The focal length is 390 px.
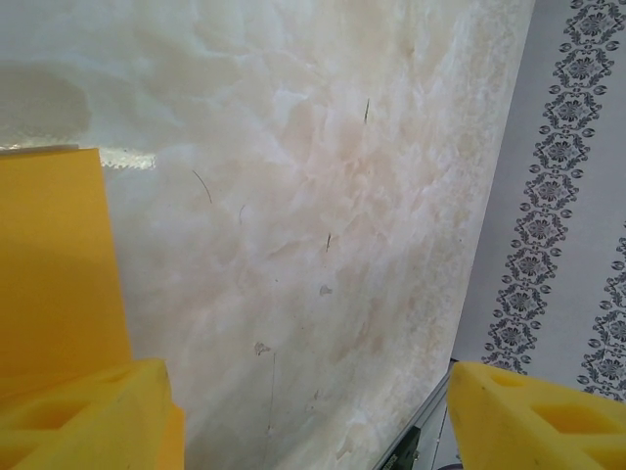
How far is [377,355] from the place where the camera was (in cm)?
31.2

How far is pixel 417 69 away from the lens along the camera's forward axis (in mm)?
247

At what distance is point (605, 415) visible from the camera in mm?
65

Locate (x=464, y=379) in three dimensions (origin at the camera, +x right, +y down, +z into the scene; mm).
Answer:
(35, 31, 85)

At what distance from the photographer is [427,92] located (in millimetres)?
271

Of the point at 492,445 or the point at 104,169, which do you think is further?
the point at 104,169

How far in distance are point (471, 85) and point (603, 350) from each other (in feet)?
1.522

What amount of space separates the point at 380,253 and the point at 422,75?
122 mm

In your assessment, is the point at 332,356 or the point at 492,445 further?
the point at 332,356

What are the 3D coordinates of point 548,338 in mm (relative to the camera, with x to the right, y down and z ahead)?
(376, 155, 593)

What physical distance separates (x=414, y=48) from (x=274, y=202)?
15.1cm

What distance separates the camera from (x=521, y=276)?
601 millimetres

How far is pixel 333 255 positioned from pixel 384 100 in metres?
0.094

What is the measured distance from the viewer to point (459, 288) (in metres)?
0.527

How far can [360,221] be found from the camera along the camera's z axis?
0.230 meters

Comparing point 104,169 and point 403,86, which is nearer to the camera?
point 104,169

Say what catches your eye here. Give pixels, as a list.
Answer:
- paper plane (54,263)

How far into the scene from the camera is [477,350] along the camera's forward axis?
0.644 meters
